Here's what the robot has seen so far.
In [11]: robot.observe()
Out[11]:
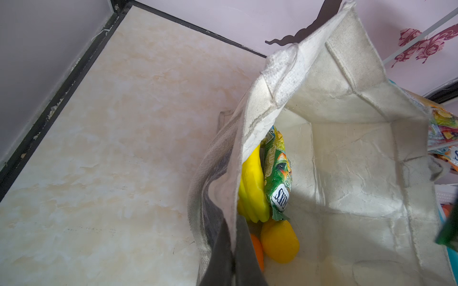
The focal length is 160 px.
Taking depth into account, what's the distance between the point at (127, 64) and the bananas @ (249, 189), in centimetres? 39.0
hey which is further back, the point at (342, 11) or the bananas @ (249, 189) bananas @ (249, 189)
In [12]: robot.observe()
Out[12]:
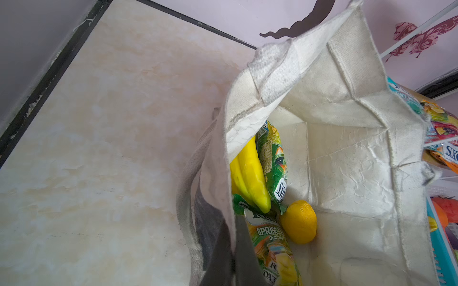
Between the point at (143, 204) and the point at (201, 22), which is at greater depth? point at (201, 22)
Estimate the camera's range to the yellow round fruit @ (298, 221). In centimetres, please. 27.5
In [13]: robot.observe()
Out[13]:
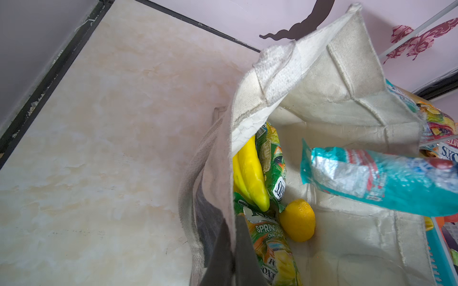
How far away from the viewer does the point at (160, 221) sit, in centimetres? 28.3
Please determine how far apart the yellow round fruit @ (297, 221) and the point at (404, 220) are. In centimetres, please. 13.5
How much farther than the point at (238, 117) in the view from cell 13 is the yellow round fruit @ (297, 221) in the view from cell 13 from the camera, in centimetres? 16.6
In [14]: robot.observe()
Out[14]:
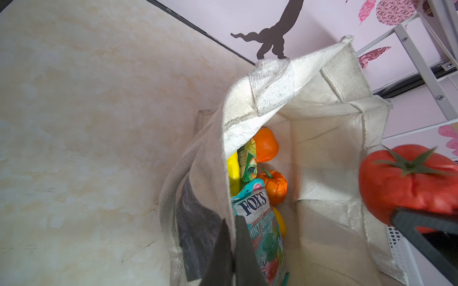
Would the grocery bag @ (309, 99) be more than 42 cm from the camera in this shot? No.
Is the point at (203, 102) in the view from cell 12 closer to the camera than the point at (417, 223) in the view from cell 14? No.
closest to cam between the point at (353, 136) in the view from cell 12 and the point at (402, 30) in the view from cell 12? point at (353, 136) in the view from cell 12
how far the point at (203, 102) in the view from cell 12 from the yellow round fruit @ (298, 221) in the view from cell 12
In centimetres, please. 30.8
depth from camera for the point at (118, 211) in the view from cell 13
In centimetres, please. 26.7
